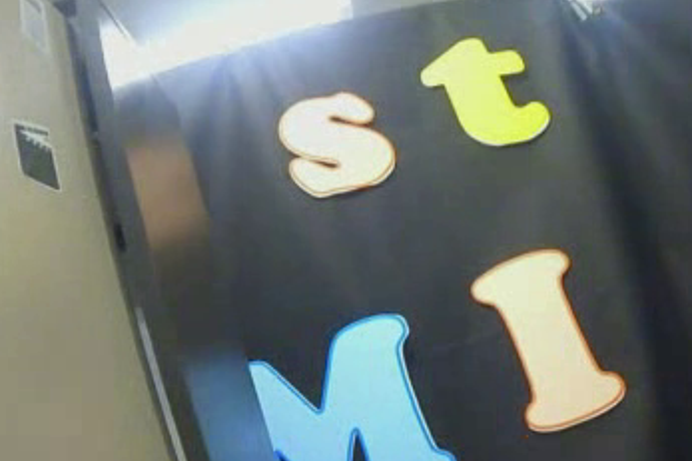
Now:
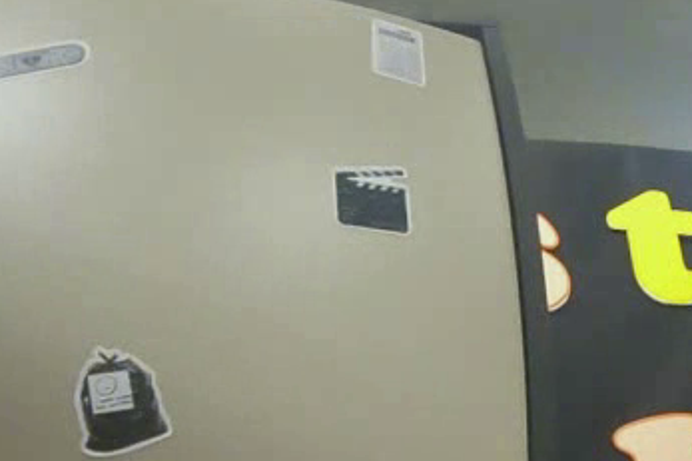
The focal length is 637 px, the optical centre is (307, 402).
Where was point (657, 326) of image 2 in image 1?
[495, 169]
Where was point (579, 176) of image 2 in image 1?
[385, 45]
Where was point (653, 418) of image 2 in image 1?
[508, 262]
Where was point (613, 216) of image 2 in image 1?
[428, 74]
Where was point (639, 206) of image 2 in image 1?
[453, 58]
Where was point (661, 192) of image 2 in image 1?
[474, 39]
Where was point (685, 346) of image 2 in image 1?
[530, 183]
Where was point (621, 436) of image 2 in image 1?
[479, 287]
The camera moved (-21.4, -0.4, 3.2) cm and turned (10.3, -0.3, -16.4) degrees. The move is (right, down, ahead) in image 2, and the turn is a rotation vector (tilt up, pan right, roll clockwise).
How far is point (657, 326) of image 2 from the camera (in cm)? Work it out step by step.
In image 1: (495, 169)
Lens distortion: too large to triangulate
Depth ≈ 100.2 cm
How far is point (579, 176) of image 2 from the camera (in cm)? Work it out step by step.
In image 1: (385, 45)
Lens distortion: too large to triangulate
Depth ≈ 118.1 cm
